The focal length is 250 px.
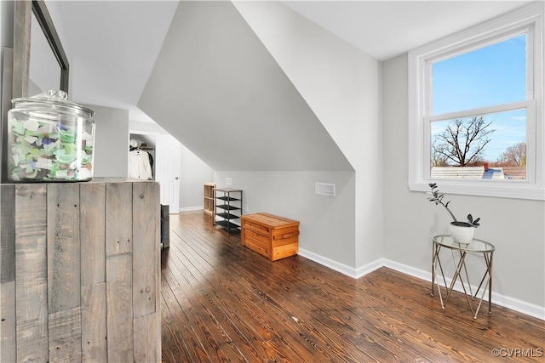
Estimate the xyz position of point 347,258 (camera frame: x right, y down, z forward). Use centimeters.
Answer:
(82, 85, 268)

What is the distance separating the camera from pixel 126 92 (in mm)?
3537

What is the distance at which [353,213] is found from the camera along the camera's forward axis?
103 inches

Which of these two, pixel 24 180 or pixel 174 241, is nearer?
pixel 24 180

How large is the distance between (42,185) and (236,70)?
1.89m

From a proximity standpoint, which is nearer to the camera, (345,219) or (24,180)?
(24,180)

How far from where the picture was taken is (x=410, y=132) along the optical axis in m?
2.62

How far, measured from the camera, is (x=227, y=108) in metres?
2.86

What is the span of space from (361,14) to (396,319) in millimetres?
2434

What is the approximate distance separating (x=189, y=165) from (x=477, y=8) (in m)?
6.35

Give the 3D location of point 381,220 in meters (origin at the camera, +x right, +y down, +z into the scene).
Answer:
(1.29, 0.46, 2.91)

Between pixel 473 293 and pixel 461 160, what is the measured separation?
124 centimetres

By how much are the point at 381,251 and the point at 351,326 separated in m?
1.37

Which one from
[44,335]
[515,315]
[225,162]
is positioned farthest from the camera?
[225,162]

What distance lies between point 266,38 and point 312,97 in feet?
1.98

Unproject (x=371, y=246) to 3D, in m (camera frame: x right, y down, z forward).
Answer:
(1.13, 0.74, 2.80)

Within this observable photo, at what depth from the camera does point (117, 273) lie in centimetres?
85

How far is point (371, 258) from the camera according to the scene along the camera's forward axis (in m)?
2.80

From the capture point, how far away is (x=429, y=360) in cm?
148

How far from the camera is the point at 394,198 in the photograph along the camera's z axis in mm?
2812

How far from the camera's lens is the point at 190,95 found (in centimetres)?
298

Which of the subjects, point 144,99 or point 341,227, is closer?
point 341,227

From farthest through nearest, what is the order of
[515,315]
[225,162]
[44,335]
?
[225,162], [515,315], [44,335]
